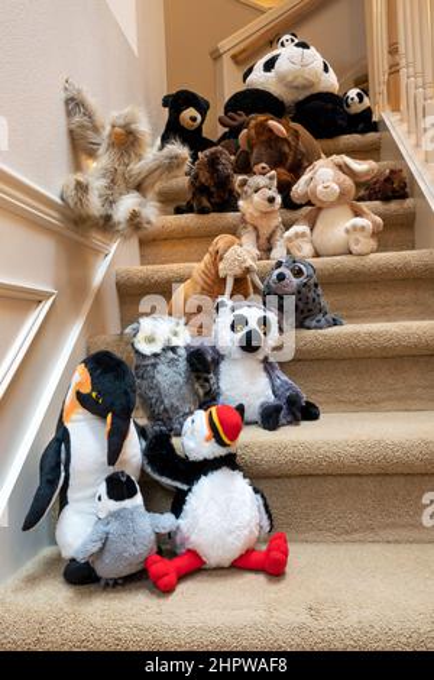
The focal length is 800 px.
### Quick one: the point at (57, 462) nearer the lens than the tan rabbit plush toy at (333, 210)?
yes

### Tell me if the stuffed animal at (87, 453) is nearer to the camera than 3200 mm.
yes

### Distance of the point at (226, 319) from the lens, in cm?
174 cm

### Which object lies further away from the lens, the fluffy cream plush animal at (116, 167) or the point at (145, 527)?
the fluffy cream plush animal at (116, 167)

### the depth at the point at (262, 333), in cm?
173 cm

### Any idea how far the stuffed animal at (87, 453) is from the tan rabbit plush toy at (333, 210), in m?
1.08 m

